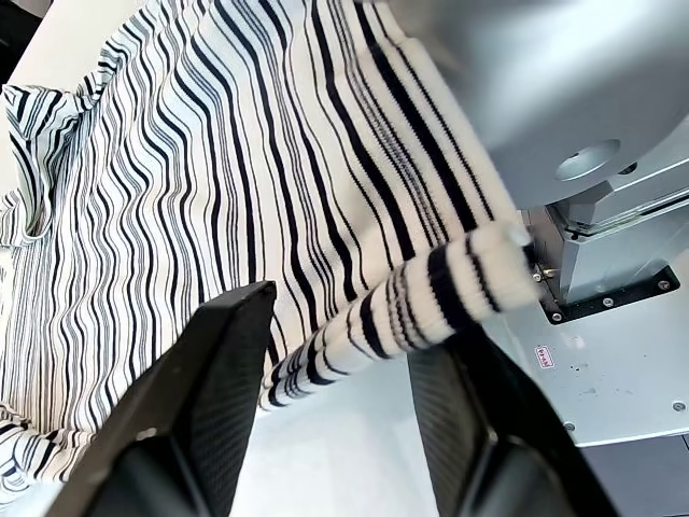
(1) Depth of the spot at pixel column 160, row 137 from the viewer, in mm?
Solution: 189mm
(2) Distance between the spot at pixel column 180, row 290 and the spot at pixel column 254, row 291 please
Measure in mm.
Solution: 91mm
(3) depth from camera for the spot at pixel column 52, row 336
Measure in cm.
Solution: 21.3cm
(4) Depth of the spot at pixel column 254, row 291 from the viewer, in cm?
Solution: 8.1cm
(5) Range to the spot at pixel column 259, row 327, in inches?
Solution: 3.2in
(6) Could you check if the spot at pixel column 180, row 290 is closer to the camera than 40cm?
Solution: yes
